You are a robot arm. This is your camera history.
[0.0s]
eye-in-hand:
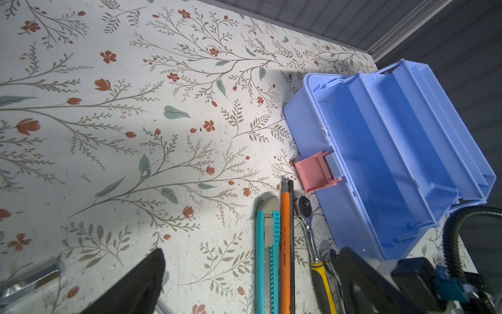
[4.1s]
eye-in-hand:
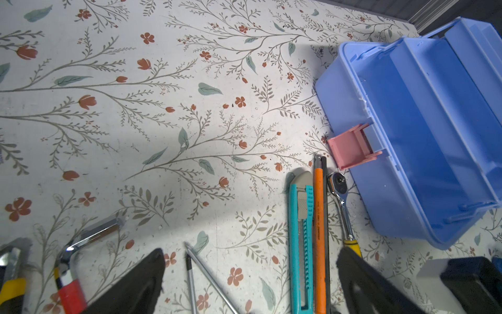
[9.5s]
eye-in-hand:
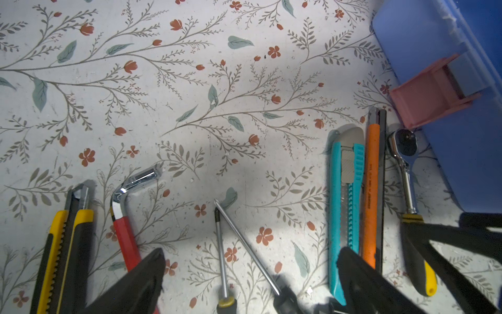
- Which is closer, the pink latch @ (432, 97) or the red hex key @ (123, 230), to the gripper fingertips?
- the red hex key
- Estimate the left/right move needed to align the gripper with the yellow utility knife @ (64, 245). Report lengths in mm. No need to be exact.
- 165mm to the left
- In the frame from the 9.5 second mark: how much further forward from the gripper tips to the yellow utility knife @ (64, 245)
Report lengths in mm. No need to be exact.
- about 48mm
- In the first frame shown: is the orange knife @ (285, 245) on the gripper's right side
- yes
